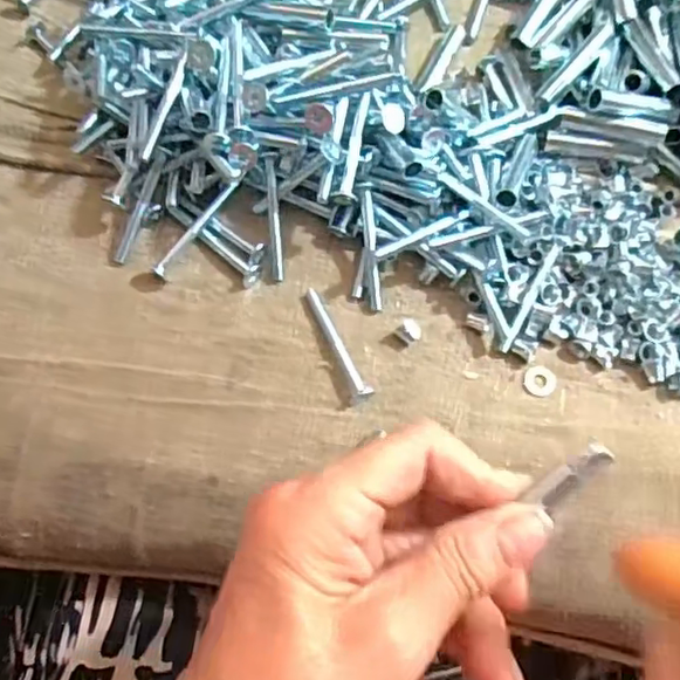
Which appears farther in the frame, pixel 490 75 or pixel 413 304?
pixel 490 75

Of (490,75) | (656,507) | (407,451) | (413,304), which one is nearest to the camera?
(407,451)

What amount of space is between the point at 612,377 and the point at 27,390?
249 mm

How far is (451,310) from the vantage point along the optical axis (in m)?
0.321

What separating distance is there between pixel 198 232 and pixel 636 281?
0.193 m

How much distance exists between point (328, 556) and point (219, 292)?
15.8cm

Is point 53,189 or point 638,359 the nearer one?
point 638,359

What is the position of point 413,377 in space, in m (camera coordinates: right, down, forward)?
(0.032, 0.016, 0.309)

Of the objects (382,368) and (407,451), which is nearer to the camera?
(407,451)

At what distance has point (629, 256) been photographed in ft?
1.039

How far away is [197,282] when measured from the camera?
0.325 meters

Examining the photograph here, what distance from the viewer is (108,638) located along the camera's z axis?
1.088 feet

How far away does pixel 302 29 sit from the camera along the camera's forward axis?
0.340 meters

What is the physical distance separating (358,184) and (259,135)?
0.156 feet

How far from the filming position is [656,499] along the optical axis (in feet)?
0.947

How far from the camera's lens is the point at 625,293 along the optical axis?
311 mm

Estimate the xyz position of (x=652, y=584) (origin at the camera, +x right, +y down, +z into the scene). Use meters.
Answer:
(0.080, 0.063, 0.184)

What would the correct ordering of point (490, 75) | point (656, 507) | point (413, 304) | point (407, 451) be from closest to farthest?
1. point (407, 451)
2. point (656, 507)
3. point (413, 304)
4. point (490, 75)

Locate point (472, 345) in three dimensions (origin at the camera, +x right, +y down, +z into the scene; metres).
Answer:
(0.057, 0.003, 0.314)

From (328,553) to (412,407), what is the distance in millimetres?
115

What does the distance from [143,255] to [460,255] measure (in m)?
0.142

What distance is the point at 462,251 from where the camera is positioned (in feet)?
1.046

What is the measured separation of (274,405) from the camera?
304 millimetres
